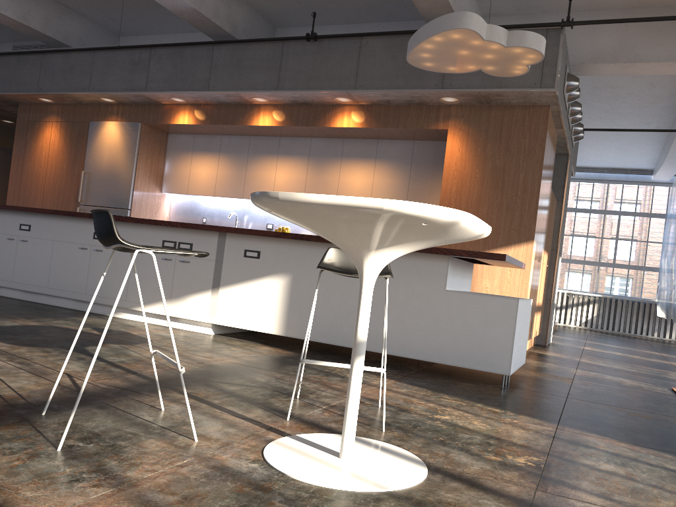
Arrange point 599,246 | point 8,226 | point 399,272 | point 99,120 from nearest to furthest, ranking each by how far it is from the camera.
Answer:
point 399,272, point 8,226, point 99,120, point 599,246

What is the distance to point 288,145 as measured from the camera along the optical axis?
8017 millimetres

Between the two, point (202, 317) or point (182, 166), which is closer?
point (202, 317)

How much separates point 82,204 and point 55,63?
79.8 inches

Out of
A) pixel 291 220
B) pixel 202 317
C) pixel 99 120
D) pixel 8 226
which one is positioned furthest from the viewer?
pixel 99 120

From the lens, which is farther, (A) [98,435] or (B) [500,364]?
(B) [500,364]

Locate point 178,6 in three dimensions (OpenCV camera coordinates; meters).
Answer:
(-2.11, -2.96, 6.67)

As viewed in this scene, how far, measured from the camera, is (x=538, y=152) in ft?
20.4

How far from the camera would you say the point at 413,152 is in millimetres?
7331

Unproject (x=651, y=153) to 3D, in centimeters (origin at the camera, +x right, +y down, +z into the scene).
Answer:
(615, -241, 1247)

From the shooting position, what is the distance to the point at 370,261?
2158 mm

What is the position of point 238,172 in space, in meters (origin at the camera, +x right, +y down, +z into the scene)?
(-1.76, -1.33, 8.30)

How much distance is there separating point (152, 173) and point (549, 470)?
762 cm

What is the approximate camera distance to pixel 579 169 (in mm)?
14583

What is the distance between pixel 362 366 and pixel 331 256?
0.98m

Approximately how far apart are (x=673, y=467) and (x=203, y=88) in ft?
21.6

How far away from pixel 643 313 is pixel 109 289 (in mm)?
12319

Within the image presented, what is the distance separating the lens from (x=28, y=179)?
29.9ft

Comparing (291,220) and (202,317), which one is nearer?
(291,220)

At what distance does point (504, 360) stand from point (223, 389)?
80.4 inches

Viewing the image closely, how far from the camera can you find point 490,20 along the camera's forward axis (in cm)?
706

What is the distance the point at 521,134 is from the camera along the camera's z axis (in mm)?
6297

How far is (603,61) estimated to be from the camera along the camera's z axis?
6.56 metres
